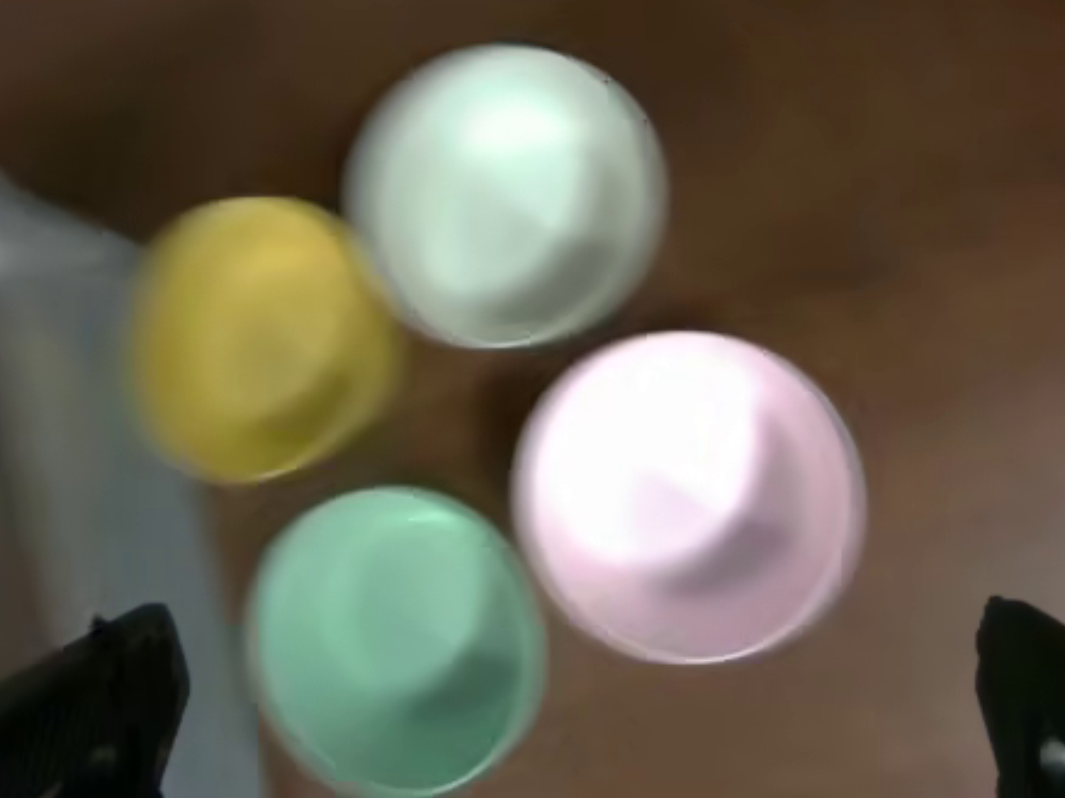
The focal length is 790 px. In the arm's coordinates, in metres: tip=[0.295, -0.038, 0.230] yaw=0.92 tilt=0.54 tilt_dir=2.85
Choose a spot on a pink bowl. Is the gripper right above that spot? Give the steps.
Pink bowl: at (691, 487)
Where the gripper would land: (685, 488)
Gap right in the picture ≈ 0.002 m
Gap up in the picture ≈ 0.000 m
Picture right, in the arm's axes = (cos(yaw), sin(yaw)) = (cos(0.92), sin(0.92)) = (0.606, 0.796)
Picture up, in the arm's axes = (-sin(yaw), cos(yaw)) = (-0.796, 0.606)
Move = gap right × picture right + gap up × picture up = 0.002 × (0.606, 0.796) + 0.000 × (-0.796, 0.606) = (0.001, 0.002) m
Goal = tip + move = (0.295, -0.038) + (0.001, 0.002) = (0.296, -0.036) m
Distance to move = √(0.001² + 0.002²) = 0.002 m
Lined up (within 0.02 m)? 0.002 < 0.02, so yes
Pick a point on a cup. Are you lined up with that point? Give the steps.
Cup: at (399, 641)
Where the gripper would land: (685, 488)
Gap right in the picture ≈ -0.127 m
Gap up in the picture ≈ -0.072 m
Picture right, in the arm's axes = (cos(yaw), sin(yaw)) = (cos(0.92), sin(0.92)) = (0.606, 0.796)
Picture up, in the arm's axes = (-sin(yaw), cos(yaw)) = (-0.796, 0.606)
Move = gap right × picture right + gap up × picture up = -0.127 × (0.606, 0.796) + (-0.072) × (-0.796, 0.606) = (-0.020, -0.145) m
Goal = tip + move = (0.295, -0.038) + (-0.020, -0.145) = (0.275, -0.183) m
Distance to move = √((-0.020)² + (-0.145)²) = 0.146 m
Lined up (within 0.02 m)? 0.146 ≥ 0.02, so no
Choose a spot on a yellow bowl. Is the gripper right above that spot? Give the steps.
Yellow bowl: at (263, 327)
Where the gripper would land: (685, 488)
Gap right in the picture ≈ -0.200 m
Gap up in the picture ≈ 0.071 m
Picture right, in the arm's axes = (cos(yaw), sin(yaw)) = (cos(0.92), sin(0.92)) = (0.606, 0.796)
Picture up, in the arm's axes = (-sin(yaw), cos(yaw)) = (-0.796, 0.606)
Move = gap right × picture right + gap up × picture up = -0.200 × (0.606, 0.796) + 0.071 × (-0.796, 0.606) = (-0.178, -0.116) m
Goal = tip + move = (0.295, -0.038) + (-0.178, -0.116) = (0.117, -0.154) m
Distance to move = √((-0.178)² + (-0.116)²) = 0.212 m
Lined up (within 0.02 m)? 0.212 ≥ 0.02, so no
